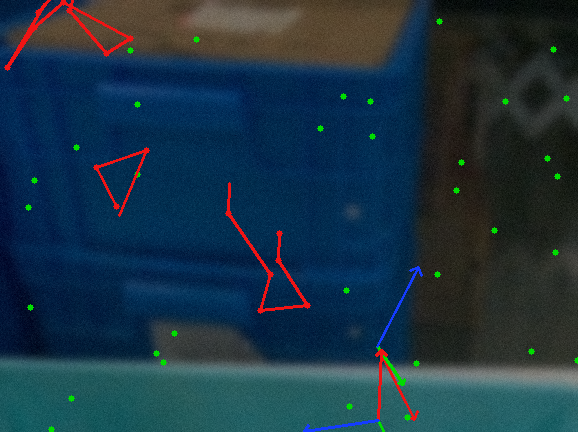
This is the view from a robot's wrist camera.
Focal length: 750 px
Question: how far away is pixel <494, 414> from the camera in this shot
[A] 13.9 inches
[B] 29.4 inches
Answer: [A] 13.9 inches

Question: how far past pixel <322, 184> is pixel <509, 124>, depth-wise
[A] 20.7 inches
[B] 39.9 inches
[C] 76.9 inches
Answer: [B] 39.9 inches

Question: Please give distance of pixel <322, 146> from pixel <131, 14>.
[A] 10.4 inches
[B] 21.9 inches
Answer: [A] 10.4 inches

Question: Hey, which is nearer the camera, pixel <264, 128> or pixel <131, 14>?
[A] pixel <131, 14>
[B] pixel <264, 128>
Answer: [B] pixel <264, 128>

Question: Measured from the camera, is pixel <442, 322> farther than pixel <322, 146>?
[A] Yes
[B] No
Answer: [A] Yes

